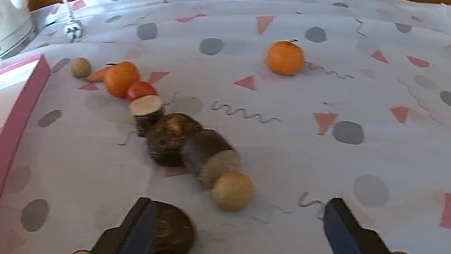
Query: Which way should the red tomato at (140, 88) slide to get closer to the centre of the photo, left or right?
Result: Right.
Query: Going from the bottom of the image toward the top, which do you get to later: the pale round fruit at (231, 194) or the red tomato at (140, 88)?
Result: The red tomato.
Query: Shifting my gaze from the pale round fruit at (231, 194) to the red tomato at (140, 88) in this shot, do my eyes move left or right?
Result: Left.
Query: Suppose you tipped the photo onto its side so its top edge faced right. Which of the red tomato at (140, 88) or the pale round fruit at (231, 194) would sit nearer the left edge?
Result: The pale round fruit.
